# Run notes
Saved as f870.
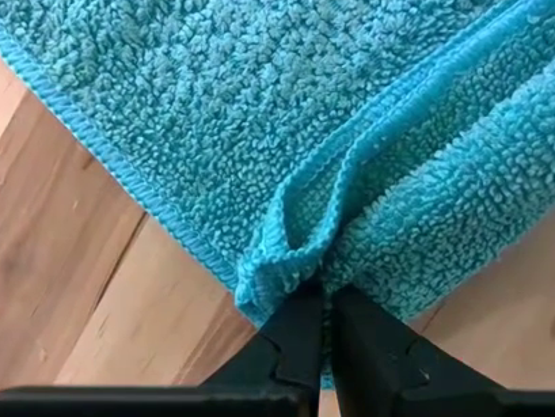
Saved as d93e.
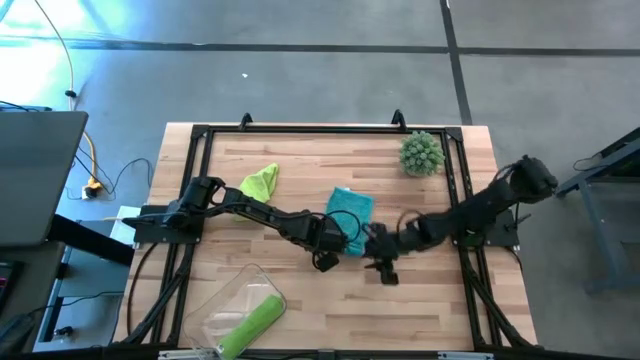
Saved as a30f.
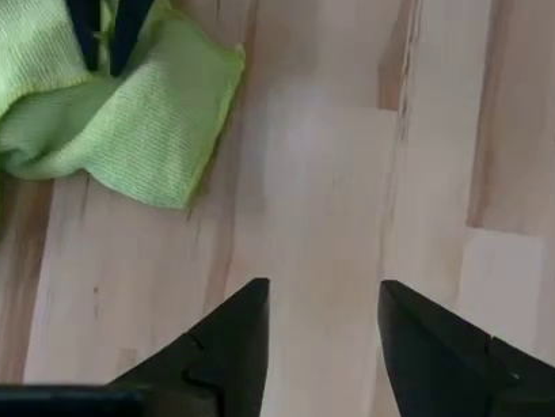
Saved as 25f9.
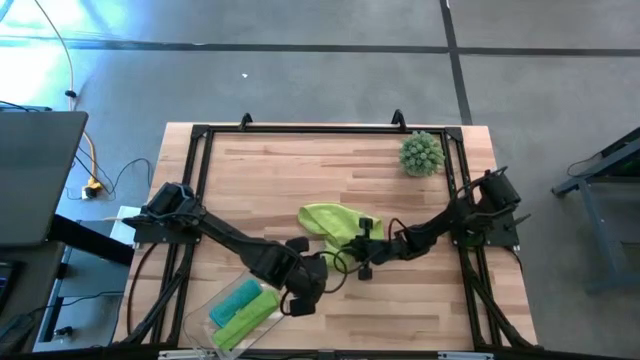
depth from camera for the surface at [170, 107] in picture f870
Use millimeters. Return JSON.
{"result_mm": 108}

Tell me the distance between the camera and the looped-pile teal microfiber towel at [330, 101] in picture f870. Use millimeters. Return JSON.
{"result_mm": 106}

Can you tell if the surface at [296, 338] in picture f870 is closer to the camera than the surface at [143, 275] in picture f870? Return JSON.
{"result": true}

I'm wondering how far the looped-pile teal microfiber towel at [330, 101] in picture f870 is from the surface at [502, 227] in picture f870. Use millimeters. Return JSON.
{"result_mm": 49}

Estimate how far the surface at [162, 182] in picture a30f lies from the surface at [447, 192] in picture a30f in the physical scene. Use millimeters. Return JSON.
{"result_mm": 149}

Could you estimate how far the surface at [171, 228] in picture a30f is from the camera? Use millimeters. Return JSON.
{"result_mm": 231}

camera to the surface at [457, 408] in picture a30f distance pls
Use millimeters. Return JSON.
{"result_mm": 65}

